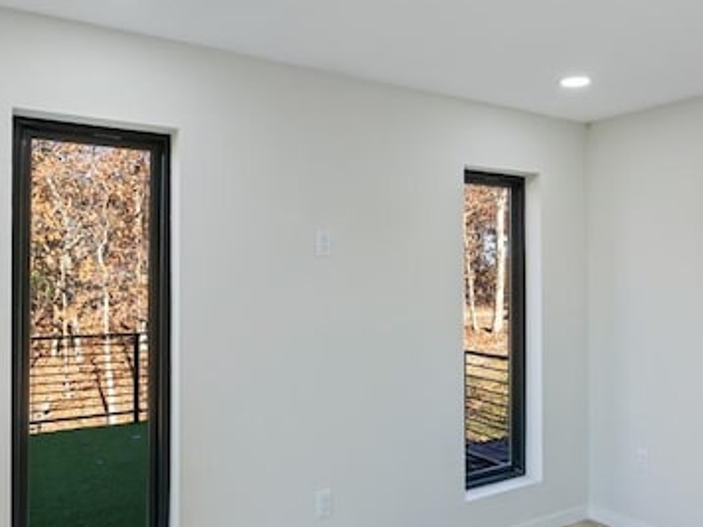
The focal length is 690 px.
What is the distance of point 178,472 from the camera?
2.78 m

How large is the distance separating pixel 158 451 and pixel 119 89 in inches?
56.7

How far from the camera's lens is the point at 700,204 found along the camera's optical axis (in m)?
3.51

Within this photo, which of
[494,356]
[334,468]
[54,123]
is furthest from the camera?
[494,356]

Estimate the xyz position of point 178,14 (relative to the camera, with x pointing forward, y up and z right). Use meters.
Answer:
(2.57, 0.88, -0.61)

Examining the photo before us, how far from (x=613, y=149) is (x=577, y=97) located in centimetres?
61

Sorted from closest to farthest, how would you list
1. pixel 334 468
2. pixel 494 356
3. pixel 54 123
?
1. pixel 54 123
2. pixel 334 468
3. pixel 494 356

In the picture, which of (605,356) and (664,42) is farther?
(605,356)

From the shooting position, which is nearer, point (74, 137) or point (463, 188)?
point (74, 137)

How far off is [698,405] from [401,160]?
2009 millimetres

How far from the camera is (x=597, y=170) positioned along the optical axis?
4.09 metres

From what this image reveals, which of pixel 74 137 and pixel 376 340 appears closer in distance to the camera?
pixel 74 137

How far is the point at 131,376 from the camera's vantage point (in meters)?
2.85

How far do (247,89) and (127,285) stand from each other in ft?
3.14

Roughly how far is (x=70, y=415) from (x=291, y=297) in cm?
100

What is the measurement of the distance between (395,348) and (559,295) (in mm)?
1194

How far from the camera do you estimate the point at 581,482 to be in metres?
4.07

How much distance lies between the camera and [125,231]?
2842 millimetres

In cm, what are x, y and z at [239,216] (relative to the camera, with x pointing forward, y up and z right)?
(295, 19, -46)

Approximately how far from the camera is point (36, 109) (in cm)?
257

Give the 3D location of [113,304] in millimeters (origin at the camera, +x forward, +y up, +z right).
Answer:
(2818, -169, -943)

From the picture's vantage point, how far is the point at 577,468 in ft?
13.3

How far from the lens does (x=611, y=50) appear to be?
9.33ft
